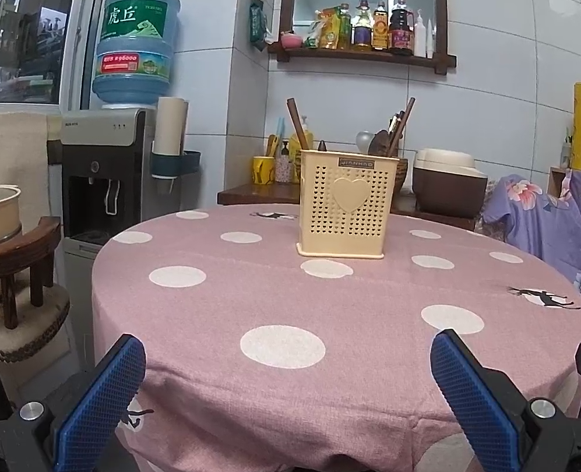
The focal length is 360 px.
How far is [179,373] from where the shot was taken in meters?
0.239

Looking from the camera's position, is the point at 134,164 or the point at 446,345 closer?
the point at 446,345

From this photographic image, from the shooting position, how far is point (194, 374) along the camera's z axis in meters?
0.236

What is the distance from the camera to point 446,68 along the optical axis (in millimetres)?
1229

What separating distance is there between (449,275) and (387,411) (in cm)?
31.8

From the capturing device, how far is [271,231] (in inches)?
25.58

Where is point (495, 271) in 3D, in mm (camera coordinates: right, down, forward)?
(323, 57, 498)

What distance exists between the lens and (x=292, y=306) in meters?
0.362

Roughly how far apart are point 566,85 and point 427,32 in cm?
69.5

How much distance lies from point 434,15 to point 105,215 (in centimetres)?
146.7

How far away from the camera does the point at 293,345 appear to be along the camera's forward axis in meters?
0.288

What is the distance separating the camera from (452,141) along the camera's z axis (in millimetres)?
1323

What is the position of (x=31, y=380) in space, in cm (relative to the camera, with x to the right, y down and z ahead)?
(-83.0, 46.8, 85.7)

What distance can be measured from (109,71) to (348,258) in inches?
34.66

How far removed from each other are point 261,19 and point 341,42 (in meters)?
0.339

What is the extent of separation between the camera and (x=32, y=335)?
0.433 m

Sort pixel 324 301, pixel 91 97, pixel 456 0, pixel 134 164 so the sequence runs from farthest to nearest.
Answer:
pixel 456 0 > pixel 91 97 > pixel 134 164 > pixel 324 301

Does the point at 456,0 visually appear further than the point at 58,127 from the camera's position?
Yes

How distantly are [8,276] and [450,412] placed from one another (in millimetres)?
551

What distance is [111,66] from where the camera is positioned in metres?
0.875

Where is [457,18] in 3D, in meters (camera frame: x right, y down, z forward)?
(0.704, -0.913, 1.181)

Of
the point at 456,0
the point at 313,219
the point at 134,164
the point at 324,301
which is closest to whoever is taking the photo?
the point at 324,301

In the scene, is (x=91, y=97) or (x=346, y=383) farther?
(x=91, y=97)
